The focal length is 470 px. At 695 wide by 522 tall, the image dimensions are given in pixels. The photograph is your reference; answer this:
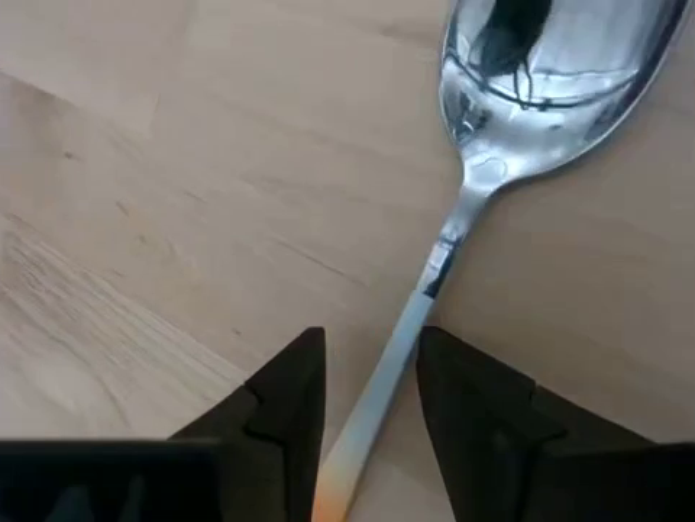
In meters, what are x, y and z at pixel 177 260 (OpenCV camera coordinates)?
(-0.040, 0.000, 0.109)

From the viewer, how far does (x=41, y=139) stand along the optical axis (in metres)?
0.122

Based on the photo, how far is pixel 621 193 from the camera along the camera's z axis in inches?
3.12

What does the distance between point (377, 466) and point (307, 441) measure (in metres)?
0.029

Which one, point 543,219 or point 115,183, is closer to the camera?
point 543,219

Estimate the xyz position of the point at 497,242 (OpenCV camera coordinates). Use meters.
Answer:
(0.027, -0.003, 0.086)

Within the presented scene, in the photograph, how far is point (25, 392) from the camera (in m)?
0.128

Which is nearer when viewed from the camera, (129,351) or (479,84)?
(479,84)

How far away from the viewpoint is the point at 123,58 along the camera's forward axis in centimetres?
11.2

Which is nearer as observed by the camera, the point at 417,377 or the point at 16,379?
the point at 417,377

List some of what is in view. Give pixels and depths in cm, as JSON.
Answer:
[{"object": "spoon", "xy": [495, 131], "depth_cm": 8.2}]

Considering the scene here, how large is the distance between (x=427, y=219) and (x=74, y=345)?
9.8 centimetres

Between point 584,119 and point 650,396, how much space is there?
47 millimetres

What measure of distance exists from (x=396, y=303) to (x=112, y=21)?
9.8cm

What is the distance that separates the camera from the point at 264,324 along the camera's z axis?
0.102 m

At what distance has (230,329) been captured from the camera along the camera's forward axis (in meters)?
0.105

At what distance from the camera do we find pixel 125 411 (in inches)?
4.57

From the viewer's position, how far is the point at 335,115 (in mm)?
95
